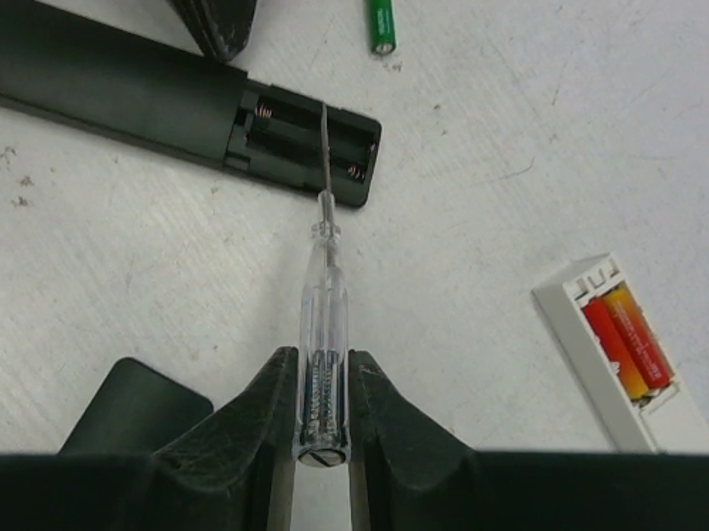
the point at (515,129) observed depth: 25.0 cm
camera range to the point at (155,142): 19.4 cm
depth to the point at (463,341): 22.7 cm
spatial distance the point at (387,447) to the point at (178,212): 14.8 cm
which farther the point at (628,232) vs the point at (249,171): the point at (628,232)
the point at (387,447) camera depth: 8.0 cm
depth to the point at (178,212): 20.3 cm
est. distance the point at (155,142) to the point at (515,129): 15.1 cm
